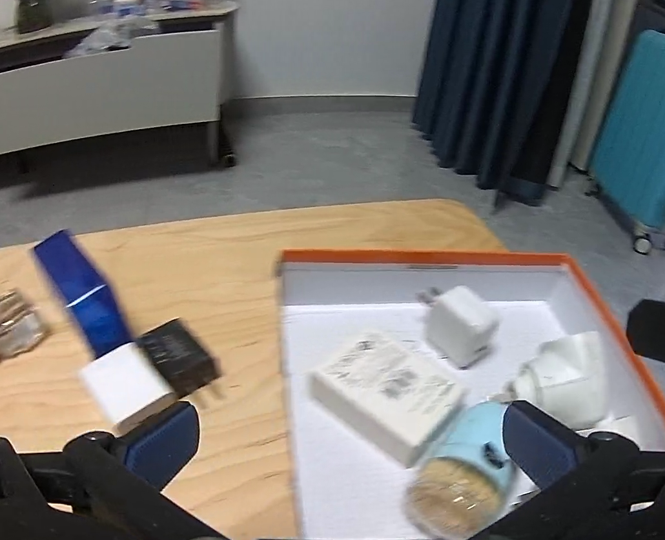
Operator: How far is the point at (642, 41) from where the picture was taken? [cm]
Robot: 112.6 cm
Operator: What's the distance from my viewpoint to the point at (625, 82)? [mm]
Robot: 1221 mm
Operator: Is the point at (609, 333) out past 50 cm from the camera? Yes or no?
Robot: No
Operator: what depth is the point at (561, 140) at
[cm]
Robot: 131.0 cm
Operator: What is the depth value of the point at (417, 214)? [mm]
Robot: 476 mm
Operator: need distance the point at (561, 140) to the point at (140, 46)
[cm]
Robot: 118.4 cm
